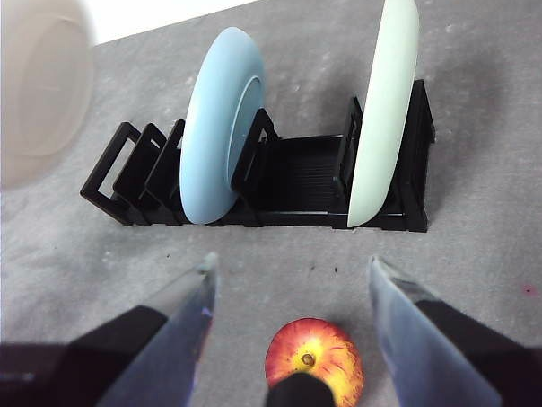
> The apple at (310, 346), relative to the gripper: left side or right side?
Right!
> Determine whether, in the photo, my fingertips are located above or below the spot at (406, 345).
In the photo, the fingertips are above the spot at (406, 345).
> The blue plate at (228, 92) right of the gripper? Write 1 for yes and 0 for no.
0
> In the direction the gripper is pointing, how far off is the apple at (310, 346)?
About 11.9 centimetres, forward only.
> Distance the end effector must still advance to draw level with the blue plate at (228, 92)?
About 22.9 centimetres.
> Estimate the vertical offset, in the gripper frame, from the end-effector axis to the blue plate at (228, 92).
Go 2.6 centimetres up.
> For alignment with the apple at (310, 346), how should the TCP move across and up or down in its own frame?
It's 1.2 centimetres right and 14.1 centimetres down in the gripper's frame.
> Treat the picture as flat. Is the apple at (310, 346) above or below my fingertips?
In the picture, the apple at (310, 346) is below the fingertips.
